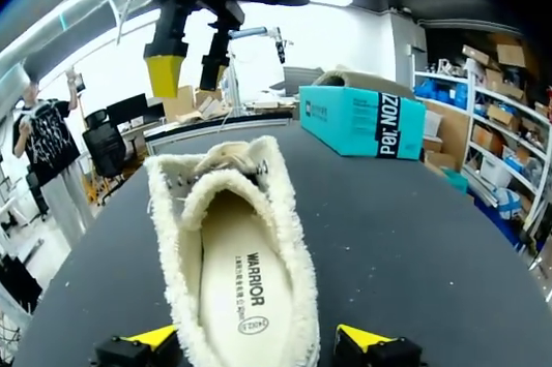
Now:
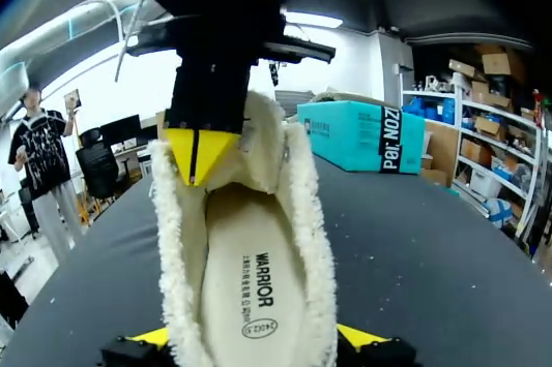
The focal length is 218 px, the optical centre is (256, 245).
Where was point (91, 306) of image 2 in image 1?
[100, 287]
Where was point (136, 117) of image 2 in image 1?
[142, 96]
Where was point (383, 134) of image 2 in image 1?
[380, 120]
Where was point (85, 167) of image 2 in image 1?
[92, 148]
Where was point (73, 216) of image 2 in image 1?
[82, 197]
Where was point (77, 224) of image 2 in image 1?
[86, 204]
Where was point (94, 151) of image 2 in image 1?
[101, 132]
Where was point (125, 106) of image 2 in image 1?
[130, 85]
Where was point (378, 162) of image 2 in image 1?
[375, 147]
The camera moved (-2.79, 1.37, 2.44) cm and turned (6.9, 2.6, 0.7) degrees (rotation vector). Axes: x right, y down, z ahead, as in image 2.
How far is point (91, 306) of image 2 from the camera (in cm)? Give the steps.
Match in image 1: (100, 287)
Lens distortion: too large to triangulate
Depth ≈ 14.0 cm
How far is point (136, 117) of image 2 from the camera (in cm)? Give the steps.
Match in image 1: (142, 96)
Lens distortion: too large to triangulate
Depth ≈ 232.1 cm
